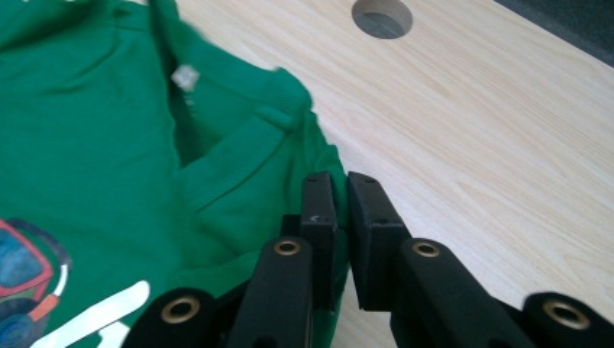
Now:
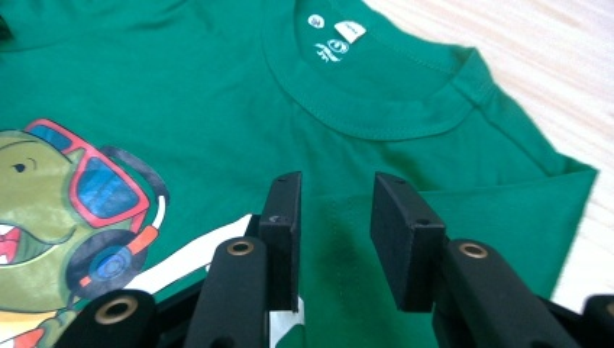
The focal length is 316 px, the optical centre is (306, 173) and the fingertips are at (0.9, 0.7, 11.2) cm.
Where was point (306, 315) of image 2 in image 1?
out of view
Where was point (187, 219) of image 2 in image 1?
[86, 287]
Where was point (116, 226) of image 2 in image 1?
[21, 295]
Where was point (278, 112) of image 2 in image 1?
[176, 183]
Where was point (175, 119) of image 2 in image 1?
[81, 190]
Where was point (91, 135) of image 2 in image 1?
[1, 208]
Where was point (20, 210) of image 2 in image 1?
out of view
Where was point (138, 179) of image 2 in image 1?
[42, 249]
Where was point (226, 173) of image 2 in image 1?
[125, 243]
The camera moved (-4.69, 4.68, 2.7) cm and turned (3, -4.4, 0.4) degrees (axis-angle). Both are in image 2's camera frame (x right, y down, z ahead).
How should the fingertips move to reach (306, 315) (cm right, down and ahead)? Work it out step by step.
In image 1: out of view, so can't triangulate
Depth ≈ 12.0 cm
Right of the camera = (x − centre x) × depth / focal length = (306 − 306) × 12.0 / 316 = 0.0 cm
Down from the camera = (y − centre y) × depth / focal length = (315 − 173) × 12.0 / 316 = 5.4 cm
From the fingertips = (right, down, depth) − fingertips = (0.0, 5.4, 12.0) − (0.9, 0.7, 11.2) = (-0.9, 4.7, 0.8) cm
Would the fingertips close on that exact spot? no
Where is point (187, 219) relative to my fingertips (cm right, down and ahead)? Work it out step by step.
In image 1: (86, 287)
Lens distortion: small
Corrected for the turn = (86, 287) rotated by (-3, 4.4, -0.4) degrees = (117, 301)
Shift in y = 301 − 219 = 82 px
Pixels from centre = 301 − 173 = 128 px
Depth = (focal length × move down − pixels from centre × move ahead) / shift = (316 × 4.68 − 128 × 2.7) / 82 = (1478.88 − 345.6) / 82 = 1133.28 / 82 = 13.8 cm
Right of the camera = (x − centre x) × depth / focal length = (187 − 306) × 13.8 / 316 = -5.2 cm
Down from the camera = (y − centre y) × depth / focal length = (219 − 173) × 13.8 / 316 = 2.0 cm
From the fingertips = (right, down, depth) − fingertips = (-5.2, 2.0, 13.8) − (0.9, 0.7, 11.2) = (-6.1, 1.3, 2.6) cm
Would the fingertips close on that exact spot? no
